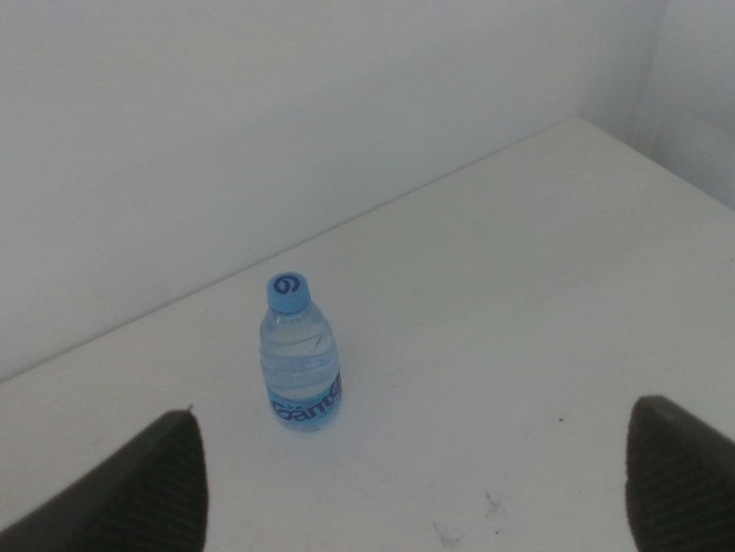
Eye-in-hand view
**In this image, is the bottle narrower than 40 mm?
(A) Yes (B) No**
(B)

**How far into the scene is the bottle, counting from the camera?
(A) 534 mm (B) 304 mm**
(A)

